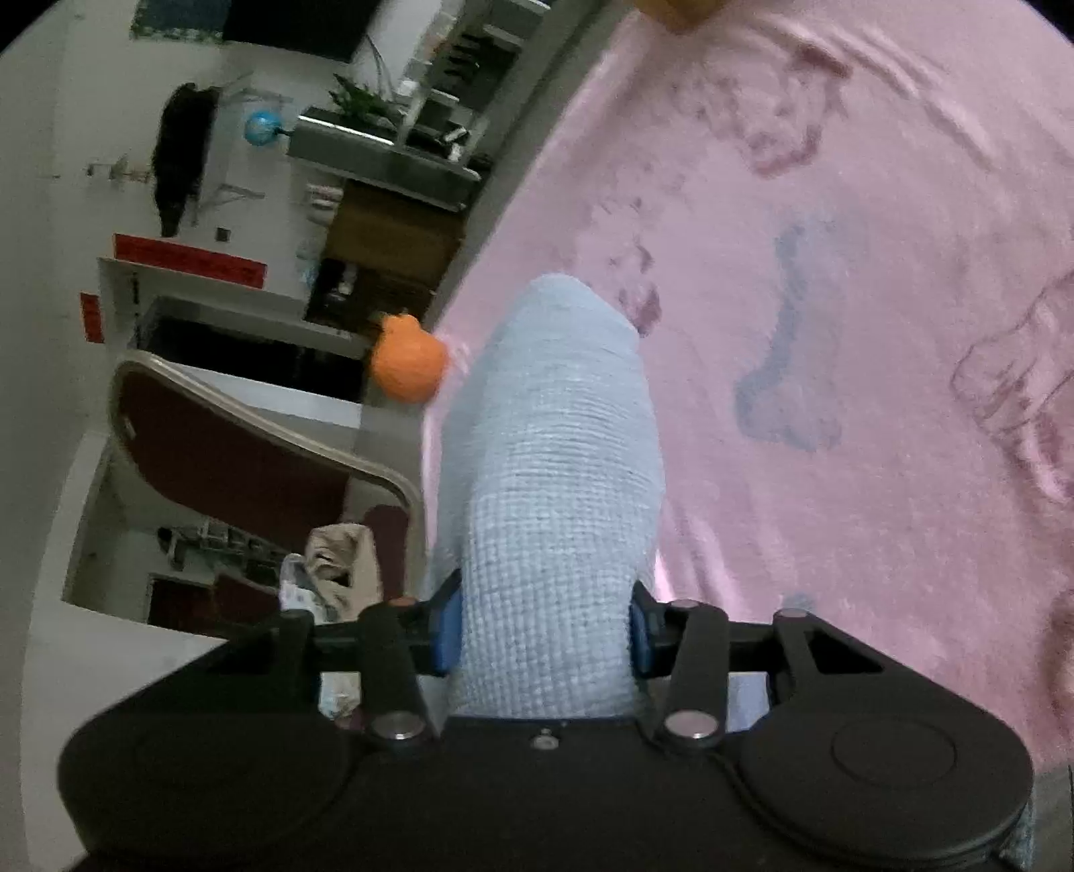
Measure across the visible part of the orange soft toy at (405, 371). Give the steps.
True size ≈ 10.0 cm
Opposite edges: (396, 400), (421, 326)
Apparent size = sqrt((421 - 396)^2 + (400 - 326)^2) = 78 px
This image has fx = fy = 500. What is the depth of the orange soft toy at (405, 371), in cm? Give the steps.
Distance from the camera = focal length * true size / apparent size = 500 * 10.0 / 78 = 64.1 cm
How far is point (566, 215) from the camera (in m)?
0.421
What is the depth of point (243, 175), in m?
1.890
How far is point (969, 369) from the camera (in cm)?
12.4
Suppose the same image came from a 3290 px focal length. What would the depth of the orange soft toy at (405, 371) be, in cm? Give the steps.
Distance from the camera = focal length * true size / apparent size = 3290 * 10.0 / 78 = 421.8 cm
